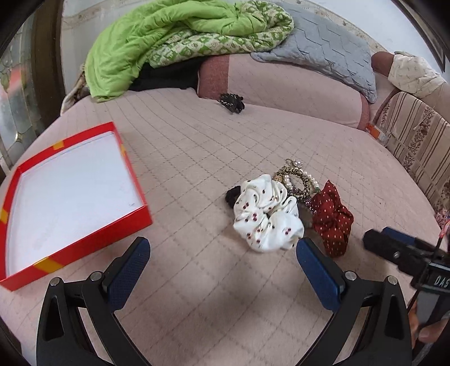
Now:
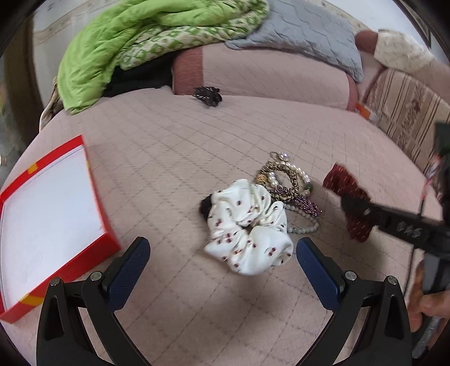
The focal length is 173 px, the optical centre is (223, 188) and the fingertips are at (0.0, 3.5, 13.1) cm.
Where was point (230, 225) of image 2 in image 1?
[255, 209]
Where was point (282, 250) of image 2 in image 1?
[295, 232]
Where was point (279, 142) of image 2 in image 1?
[294, 151]
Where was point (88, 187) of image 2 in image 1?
[121, 168]
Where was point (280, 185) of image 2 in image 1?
[293, 186]
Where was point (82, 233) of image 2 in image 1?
[113, 208]
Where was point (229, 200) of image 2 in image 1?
[256, 189]
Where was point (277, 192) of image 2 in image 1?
[291, 191]
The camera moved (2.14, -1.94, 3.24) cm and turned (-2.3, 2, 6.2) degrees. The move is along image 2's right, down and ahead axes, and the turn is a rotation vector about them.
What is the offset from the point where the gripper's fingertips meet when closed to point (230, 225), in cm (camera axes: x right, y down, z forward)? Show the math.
Match in image 1: (255, 209)
Lens distortion: small
Corrected for the turn = (255, 209) rotated by (2.3, -2, -6.2) degrees = (250, 199)
Shift in y = 199 - 225 = -26 px
Pixels from centre = 199 - 188 = 11 px
Depth = (focal length * move down - pixels from centre * move ahead) / shift = (173 * (-1.94) - 11 * 3.24) / (-26) = (-335.62 - 35.64) / (-26) = -371.26 / (-26) = 14.3 cm
Right of the camera = (x - centre x) * depth / focal length = (230 - 223) * 14.3 / 173 = 0.6 cm
Down from the camera = (y - centre y) * depth / focal length = (225 - 188) * 14.3 / 173 = 3.1 cm
From the fingertips = (right, down, depth) - fingertips = (0.6, 3.1, 14.3) - (0.0, 3.5, 13.1) = (0.6, -0.4, 1.2) cm
Between the fingers? maybe
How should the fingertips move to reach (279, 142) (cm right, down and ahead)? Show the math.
Match in image 1: (294, 151)
Lens distortion: small
Corrected for the turn = (294, 151) rotated by (2.3, -2, -6.2) degrees = (283, 137)
Shift in y = 137 - 142 = -5 px, too small to triangulate
Estimated depth ~ 30.3 cm
Right of the camera ~ 10.3 cm
Down from the camera ~ -8.6 cm
From the fingertips = (right, down, depth) - fingertips = (10.3, -8.6, 30.3) - (0.0, 3.5, 13.1) = (10.3, -12.1, 17.2) cm
Between the fingers? no
